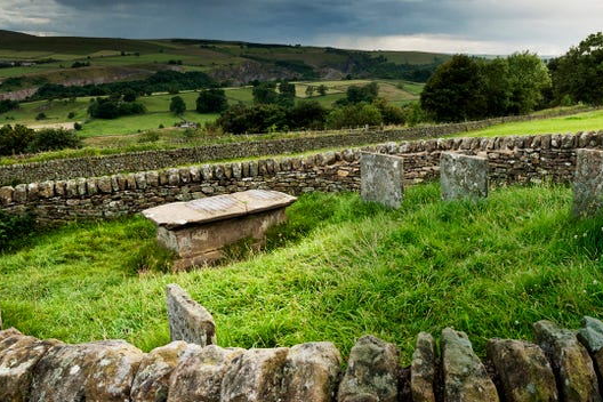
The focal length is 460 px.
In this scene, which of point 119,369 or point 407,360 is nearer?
point 119,369

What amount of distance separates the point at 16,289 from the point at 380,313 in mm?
6732

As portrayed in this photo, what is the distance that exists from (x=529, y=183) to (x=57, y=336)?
9.34m

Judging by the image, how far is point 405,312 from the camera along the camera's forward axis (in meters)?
4.18

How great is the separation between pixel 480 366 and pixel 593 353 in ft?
1.70

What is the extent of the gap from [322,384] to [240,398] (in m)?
0.38

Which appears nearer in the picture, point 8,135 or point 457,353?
point 457,353

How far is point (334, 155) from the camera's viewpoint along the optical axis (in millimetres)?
12031

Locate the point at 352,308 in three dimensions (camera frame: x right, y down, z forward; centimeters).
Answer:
(53, 105, 451)

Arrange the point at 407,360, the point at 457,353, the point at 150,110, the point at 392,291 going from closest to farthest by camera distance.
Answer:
the point at 457,353 < the point at 407,360 < the point at 392,291 < the point at 150,110

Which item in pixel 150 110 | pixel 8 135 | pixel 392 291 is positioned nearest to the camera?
pixel 392 291

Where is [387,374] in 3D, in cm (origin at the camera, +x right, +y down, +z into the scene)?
(40, 77, 204)

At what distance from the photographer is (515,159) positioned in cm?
1041

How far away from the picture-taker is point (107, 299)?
692 centimetres

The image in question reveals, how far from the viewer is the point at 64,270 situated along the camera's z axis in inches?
359

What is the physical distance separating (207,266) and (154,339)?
3.33 metres

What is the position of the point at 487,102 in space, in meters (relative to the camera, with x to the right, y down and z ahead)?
(24.78, -13.09, 57.89)

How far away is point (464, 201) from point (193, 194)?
713cm

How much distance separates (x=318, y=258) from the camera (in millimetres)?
6190

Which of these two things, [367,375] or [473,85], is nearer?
[367,375]

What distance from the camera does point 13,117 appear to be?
8818 centimetres

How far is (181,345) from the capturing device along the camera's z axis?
2852 mm

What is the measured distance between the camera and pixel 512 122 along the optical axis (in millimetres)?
34987
